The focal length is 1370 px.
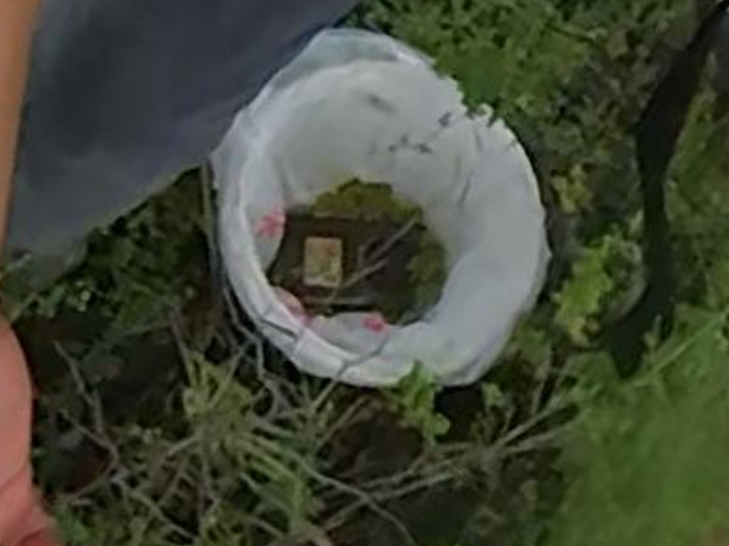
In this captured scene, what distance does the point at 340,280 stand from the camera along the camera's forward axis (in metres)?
1.159

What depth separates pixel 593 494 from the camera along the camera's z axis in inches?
34.83

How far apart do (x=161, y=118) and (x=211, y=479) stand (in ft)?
0.972

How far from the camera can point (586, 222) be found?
3.166 feet

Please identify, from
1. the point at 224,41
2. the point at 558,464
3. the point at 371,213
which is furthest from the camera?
the point at 371,213

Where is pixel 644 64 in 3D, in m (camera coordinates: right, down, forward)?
(0.203, -0.152, 0.990)

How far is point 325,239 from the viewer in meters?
1.151

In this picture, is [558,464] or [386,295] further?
[386,295]

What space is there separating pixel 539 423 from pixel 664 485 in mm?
88

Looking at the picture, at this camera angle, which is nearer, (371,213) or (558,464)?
(558,464)

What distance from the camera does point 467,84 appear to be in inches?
39.16

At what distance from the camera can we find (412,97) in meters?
1.060

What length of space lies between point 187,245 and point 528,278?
0.264m

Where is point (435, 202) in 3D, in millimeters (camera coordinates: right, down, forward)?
(61, -61, 1174)

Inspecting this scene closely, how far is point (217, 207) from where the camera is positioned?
96.5cm

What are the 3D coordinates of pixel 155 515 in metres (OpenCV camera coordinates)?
(-0.137, 0.159, 0.911)

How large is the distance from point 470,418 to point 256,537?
16.9cm

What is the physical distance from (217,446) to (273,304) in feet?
0.340

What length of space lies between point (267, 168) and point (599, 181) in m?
0.237

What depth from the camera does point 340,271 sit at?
1.156 meters

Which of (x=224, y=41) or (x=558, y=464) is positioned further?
(x=558, y=464)

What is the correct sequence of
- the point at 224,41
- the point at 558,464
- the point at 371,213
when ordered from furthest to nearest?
the point at 371,213 > the point at 558,464 > the point at 224,41

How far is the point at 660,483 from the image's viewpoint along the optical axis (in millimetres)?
884
